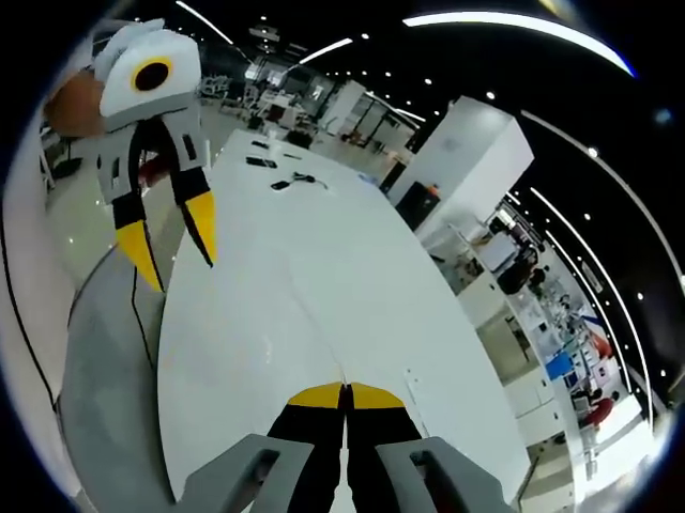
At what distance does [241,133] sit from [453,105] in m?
3.152

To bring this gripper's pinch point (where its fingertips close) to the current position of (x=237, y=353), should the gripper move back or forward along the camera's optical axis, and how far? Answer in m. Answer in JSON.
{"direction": "forward", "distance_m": 0.253}

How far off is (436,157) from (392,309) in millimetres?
2862

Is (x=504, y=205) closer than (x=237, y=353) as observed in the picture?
No

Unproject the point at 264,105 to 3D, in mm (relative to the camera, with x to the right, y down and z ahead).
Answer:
(-1750, -3777, 3776)

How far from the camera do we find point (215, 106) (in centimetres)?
424.3

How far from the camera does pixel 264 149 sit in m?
1.154

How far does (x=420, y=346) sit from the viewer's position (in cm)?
67.1

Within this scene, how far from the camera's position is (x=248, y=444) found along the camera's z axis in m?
0.049

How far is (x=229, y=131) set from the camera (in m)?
3.298

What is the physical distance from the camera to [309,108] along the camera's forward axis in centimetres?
499.9

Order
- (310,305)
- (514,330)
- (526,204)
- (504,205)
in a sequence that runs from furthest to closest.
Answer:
(504,205)
(526,204)
(514,330)
(310,305)

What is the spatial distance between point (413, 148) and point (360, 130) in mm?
3303

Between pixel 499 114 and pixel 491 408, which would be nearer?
pixel 491 408

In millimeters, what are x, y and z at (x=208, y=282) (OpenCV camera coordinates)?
(-303, 19, 443)

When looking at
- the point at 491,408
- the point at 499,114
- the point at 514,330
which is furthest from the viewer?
the point at 514,330

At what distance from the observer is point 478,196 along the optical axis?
252.5 cm

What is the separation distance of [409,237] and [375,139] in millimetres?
5745

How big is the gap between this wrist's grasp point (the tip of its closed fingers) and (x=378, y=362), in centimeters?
45.7

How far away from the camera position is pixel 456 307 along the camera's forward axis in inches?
39.52

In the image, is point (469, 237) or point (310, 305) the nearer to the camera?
point (310, 305)

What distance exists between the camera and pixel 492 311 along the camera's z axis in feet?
6.716

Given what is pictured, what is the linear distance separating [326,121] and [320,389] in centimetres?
667.4

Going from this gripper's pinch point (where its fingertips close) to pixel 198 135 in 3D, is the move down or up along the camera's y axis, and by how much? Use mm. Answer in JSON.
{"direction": "up", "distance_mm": 157}

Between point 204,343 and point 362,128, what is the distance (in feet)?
22.216

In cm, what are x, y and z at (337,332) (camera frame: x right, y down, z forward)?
(-1.4, 14.6, 54.7)

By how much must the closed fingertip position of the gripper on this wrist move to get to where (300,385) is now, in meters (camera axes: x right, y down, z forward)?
(-0.097, 0.165, 0.276)
